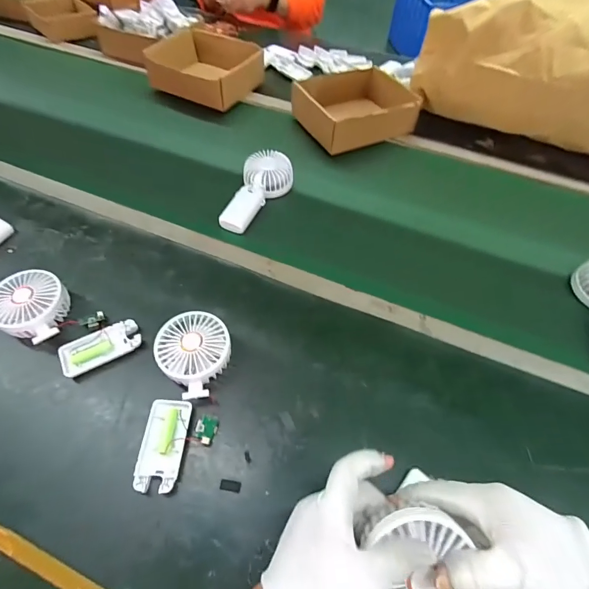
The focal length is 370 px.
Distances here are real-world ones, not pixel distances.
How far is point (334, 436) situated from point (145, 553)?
0.223 meters

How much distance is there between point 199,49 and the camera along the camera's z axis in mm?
903

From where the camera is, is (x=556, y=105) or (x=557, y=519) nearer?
(x=557, y=519)

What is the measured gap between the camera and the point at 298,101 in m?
0.742

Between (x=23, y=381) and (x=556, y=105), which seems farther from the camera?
(x=556, y=105)

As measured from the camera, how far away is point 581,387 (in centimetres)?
47.7

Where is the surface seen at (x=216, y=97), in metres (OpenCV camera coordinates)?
(-0.163, -0.412, 0.778)

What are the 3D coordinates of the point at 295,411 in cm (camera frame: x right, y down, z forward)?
(0.1, 13.9, 44.3)

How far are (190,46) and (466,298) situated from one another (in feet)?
2.766

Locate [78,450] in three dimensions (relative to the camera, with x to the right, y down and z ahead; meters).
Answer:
(-0.245, 0.177, 0.424)

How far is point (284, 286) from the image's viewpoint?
54.3cm

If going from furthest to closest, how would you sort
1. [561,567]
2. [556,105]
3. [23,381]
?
[556,105] → [23,381] → [561,567]

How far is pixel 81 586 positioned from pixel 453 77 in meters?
0.917

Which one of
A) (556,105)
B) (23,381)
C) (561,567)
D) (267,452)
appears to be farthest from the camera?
(556,105)

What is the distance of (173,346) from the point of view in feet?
1.459

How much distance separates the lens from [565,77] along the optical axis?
0.619 metres

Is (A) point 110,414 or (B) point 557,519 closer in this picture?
(B) point 557,519

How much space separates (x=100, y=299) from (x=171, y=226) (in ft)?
0.521

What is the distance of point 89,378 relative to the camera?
1.536 feet

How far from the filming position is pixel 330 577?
26.4 cm

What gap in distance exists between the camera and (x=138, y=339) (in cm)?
48.3

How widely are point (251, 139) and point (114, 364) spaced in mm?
561

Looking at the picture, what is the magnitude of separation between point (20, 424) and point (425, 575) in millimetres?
451
